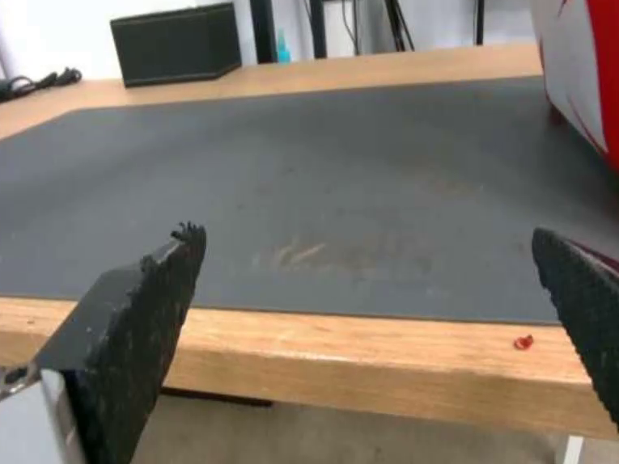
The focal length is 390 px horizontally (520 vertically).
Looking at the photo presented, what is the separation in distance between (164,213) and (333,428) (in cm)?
93.4

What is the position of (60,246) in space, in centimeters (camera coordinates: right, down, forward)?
(-17.9, 0.8, 29.6)

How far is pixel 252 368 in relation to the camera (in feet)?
0.649

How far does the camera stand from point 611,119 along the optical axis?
21.0cm

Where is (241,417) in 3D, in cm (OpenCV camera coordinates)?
(-20.5, 42.3, 120.5)

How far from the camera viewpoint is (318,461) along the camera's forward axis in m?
1.056

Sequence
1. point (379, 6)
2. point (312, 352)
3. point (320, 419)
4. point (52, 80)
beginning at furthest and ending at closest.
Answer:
point (379, 6)
point (320, 419)
point (52, 80)
point (312, 352)

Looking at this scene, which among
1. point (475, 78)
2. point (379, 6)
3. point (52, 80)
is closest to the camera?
point (475, 78)

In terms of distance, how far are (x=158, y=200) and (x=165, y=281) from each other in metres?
0.248

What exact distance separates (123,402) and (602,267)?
112mm

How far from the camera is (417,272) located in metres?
0.213

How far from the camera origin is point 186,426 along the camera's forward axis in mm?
1212

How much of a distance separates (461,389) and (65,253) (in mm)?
267

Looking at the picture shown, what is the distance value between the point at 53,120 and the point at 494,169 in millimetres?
647

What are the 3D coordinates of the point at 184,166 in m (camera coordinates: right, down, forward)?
(-0.120, -0.048, 0.390)

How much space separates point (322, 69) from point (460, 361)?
58.5 centimetres

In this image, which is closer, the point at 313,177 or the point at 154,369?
the point at 154,369

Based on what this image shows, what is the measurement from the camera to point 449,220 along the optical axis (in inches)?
9.74

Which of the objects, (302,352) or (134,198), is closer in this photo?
(302,352)

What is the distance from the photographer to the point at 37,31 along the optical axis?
3.173 feet

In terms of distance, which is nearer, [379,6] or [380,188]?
[380,188]

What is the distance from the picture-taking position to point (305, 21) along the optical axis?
1.516 metres

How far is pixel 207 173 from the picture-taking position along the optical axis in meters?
0.366
